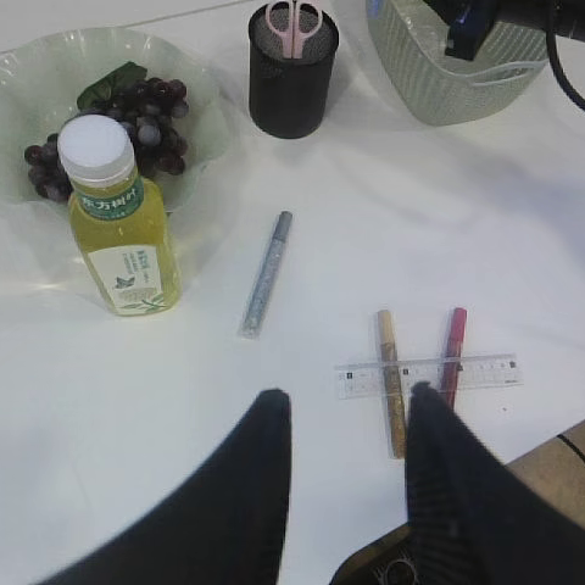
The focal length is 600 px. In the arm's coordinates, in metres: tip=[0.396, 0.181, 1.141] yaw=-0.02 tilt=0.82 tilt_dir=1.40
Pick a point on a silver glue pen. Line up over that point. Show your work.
Silver glue pen: at (267, 274)
Where the gripper would land: (262, 521)
Offset right in the picture ≈ -0.010 m
Offset up in the picture ≈ 0.204 m
Picture right, in the arm's axes = (cos(yaw), sin(yaw)) = (cos(-0.02), sin(-0.02)) = (1.000, -0.020)
Picture up, in the arm's axes = (-sin(yaw), cos(yaw)) = (0.020, 1.000)
Move = offset right × picture right + offset up × picture up = -0.010 × (1.000, -0.020) + 0.204 × (0.020, 1.000) = (-0.006, 0.204) m
Target = tip + move = (0.396, 0.181) + (-0.006, 0.204) = (0.390, 0.385) m
Distance to move = √((-0.006)² + 0.204²) = 0.204 m
Lined up before moving (within 0.02 m)? 0.204 ≥ 0.02, so no
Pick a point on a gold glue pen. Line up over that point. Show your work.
Gold glue pen: at (386, 343)
Where the gripper would land: (262, 521)
Offset right in the picture ≈ 0.099 m
Offset up in the picture ≈ 0.146 m
Picture right, in the arm's axes = (cos(yaw), sin(yaw)) = (cos(-0.02), sin(-0.02)) = (1.000, -0.020)
Picture up, in the arm's axes = (-sin(yaw), cos(yaw)) = (0.020, 1.000)
Move = offset right × picture right + offset up × picture up = 0.099 × (1.000, -0.020) + 0.146 × (0.020, 1.000) = (0.102, 0.144) m
Target = tip + move = (0.396, 0.181) + (0.102, 0.144) = (0.498, 0.325) m
Distance to move = √(0.102² + 0.144²) = 0.176 m
Lined up before moving (within 0.02 m)? 0.176 ≥ 0.02, so no
